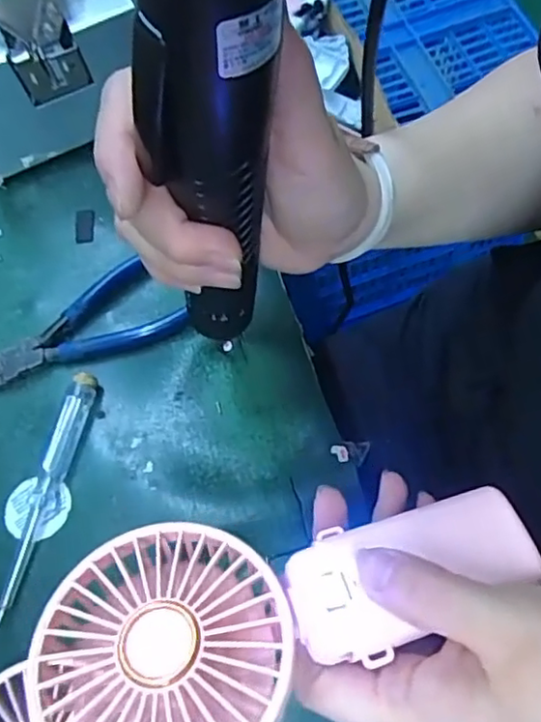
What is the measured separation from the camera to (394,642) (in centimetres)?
22.3

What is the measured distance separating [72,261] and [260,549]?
0.694ft

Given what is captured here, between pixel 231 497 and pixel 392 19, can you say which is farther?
pixel 392 19

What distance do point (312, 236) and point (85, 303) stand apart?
16.7 cm

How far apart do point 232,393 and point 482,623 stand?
19.2cm

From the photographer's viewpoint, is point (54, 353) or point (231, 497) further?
point (54, 353)

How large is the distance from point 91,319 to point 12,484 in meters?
0.103

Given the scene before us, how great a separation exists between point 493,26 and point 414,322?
623 mm

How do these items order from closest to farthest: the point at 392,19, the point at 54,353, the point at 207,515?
the point at 207,515 → the point at 54,353 → the point at 392,19

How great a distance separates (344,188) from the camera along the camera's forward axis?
0.243m

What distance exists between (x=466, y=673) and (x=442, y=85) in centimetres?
86.1

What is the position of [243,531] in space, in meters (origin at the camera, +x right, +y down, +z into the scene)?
(-0.013, 0.088, 0.318)

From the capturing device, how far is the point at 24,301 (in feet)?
1.259

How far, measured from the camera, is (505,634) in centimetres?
19.7

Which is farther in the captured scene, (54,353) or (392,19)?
(392,19)

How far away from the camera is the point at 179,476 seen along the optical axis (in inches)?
13.20

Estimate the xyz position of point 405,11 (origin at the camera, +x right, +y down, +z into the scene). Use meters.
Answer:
(0.204, -0.521, 0.934)

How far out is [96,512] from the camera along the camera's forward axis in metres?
0.328

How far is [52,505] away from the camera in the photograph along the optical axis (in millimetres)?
329

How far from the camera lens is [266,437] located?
34.3cm

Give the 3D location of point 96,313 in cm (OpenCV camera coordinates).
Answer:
(-10.2, -2.8, 37.5)

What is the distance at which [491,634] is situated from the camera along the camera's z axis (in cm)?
19.8

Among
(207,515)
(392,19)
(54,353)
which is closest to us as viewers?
(207,515)
